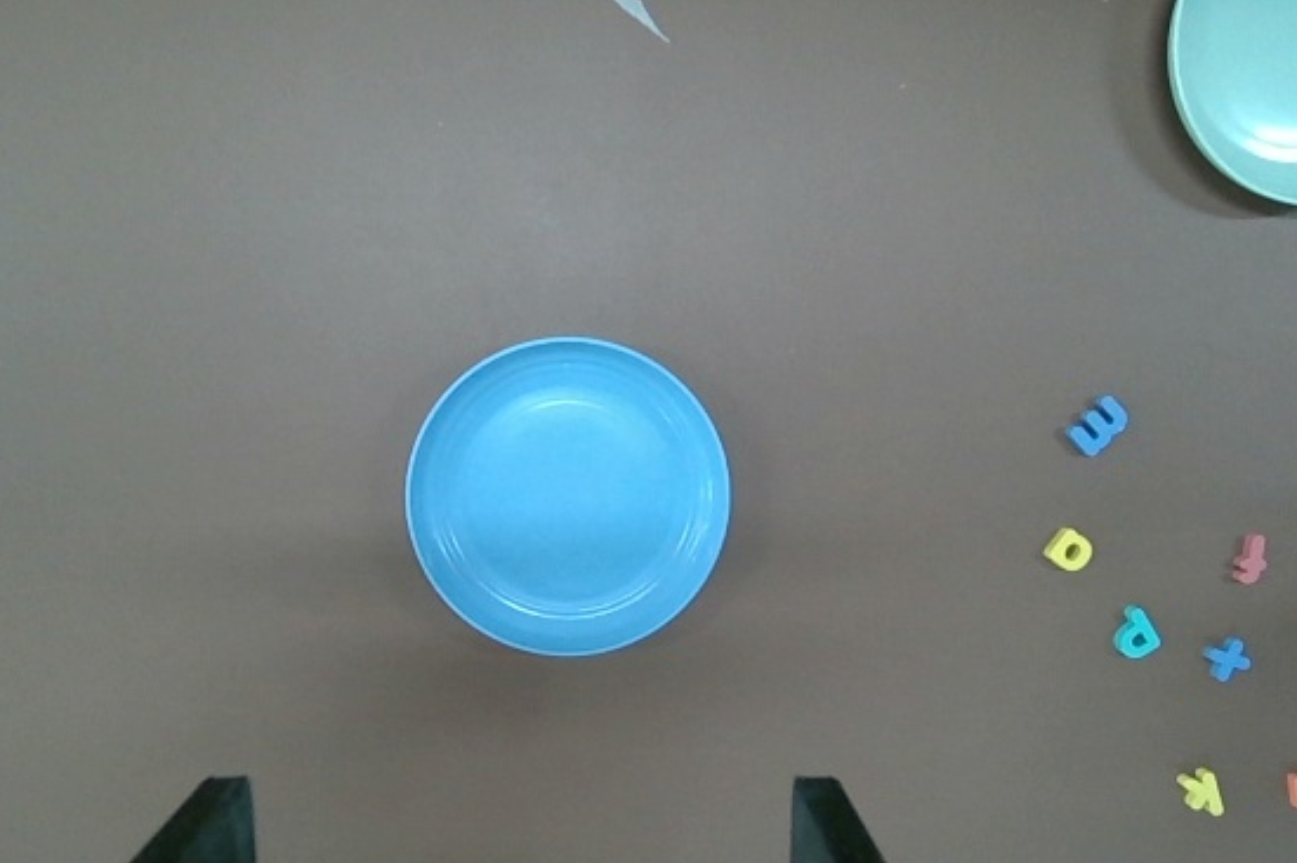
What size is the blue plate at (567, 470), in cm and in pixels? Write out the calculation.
Real size: about 19.8 cm
Edge pixels: (454, 610), (681, 383)
Size in the image = sqrt((681 - 454)^2 + (610 - 383)^2) = 321 px
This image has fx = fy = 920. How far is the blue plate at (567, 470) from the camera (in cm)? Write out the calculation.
Depth = focal length * real size / size in the image = 920 * 19.8 / 321 = 56.7 cm
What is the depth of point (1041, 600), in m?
0.60
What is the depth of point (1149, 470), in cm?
59.9
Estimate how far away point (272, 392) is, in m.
0.57
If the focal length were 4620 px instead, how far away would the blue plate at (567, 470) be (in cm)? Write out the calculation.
Depth = focal length * real size / size in the image = 4620 * 19.8 / 321 = 285.0 cm
